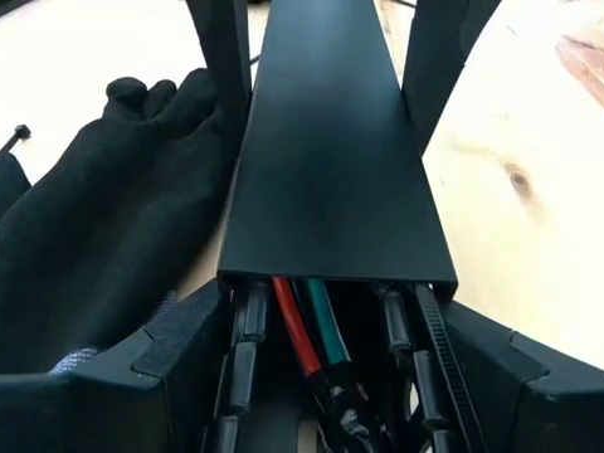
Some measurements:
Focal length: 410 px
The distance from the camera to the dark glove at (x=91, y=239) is 14.4 cm.
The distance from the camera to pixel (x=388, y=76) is 14.4 cm.
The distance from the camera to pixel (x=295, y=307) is 9.9 cm.
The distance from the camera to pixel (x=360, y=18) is 18.3 cm.
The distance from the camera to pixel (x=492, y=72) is 28.7 cm.
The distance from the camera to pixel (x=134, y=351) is 6.4 cm.
